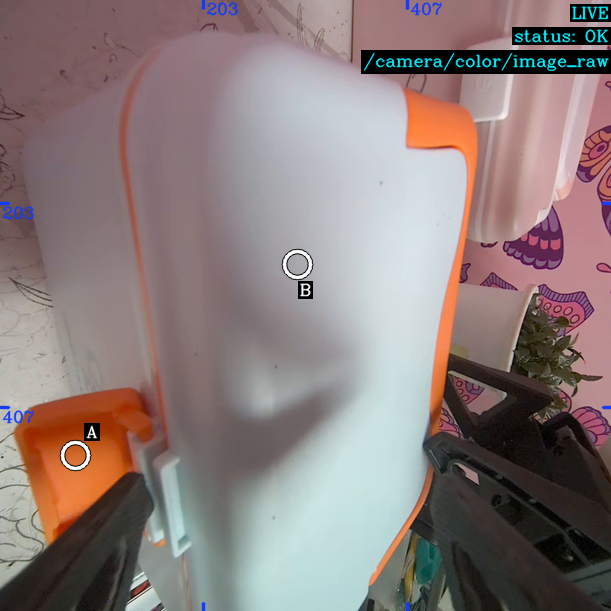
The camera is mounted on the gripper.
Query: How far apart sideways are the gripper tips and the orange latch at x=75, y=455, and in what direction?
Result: left by 57 mm
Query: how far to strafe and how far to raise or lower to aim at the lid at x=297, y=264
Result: right by 1 mm, up by 60 mm
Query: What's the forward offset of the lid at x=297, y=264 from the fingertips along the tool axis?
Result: roughly 10 mm
